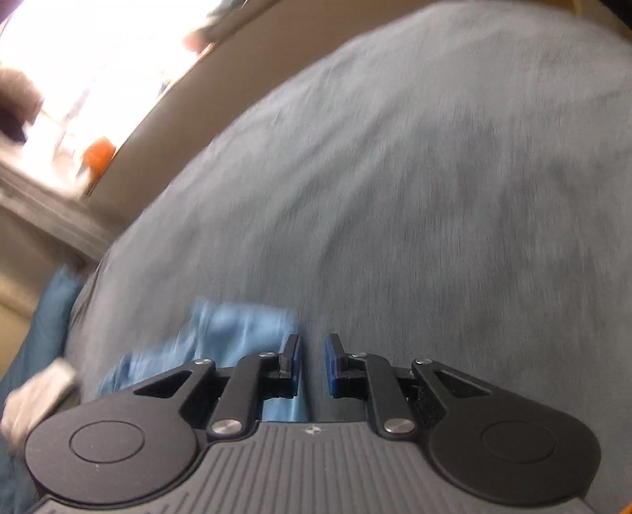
**Can you tell how far point (x=554, y=392) is from the camera?**
92 mm

**I'm trying to tell which is farther from the camera, point (x=281, y=97) or point (x=93, y=298).**
Point (x=93, y=298)

**Find the distance between point (x=222, y=84) and the camera.**
978 mm

**what is distance of point (x=152, y=363) to the camera**
289 mm

**How far away from the viewer does point (x=333, y=188) sit?**
235 mm

**what is distance between point (x=281, y=97) and point (x=152, y=363)**
416 mm

